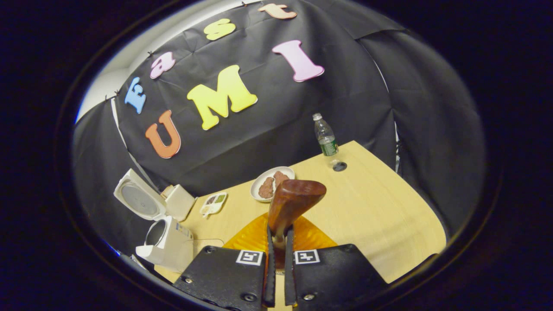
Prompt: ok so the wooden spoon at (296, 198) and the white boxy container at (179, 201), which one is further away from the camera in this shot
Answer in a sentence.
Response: Between the wooden spoon at (296, 198) and the white boxy container at (179, 201), the one lying at greater depth is the white boxy container.

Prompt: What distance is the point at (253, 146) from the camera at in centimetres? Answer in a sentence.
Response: The z-distance from the camera to the point at (253, 146) is 71.3 cm.

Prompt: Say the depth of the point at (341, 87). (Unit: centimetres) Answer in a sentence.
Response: Looking through the camera, the point at (341, 87) is about 55.5 cm away.

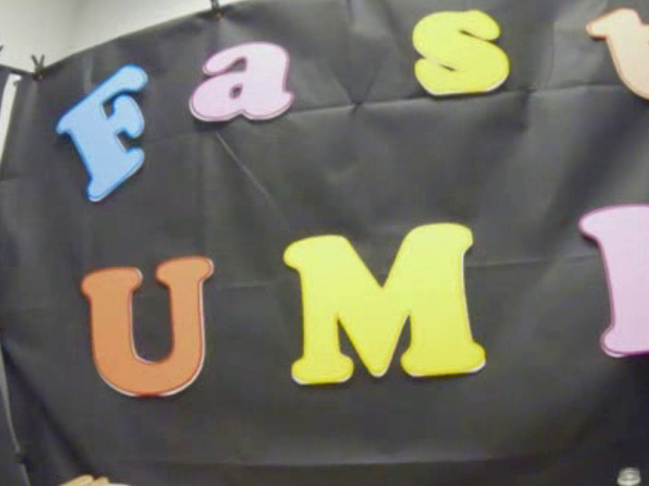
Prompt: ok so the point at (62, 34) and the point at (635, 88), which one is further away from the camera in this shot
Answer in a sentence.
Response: Between the point at (62, 34) and the point at (635, 88), the one lying at greater depth is the point at (62, 34).

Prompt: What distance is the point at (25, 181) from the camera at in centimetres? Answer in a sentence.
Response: The z-distance from the camera to the point at (25, 181) is 103.4 cm.

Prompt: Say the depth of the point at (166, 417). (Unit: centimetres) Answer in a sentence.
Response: Looking through the camera, the point at (166, 417) is about 90.7 cm away.

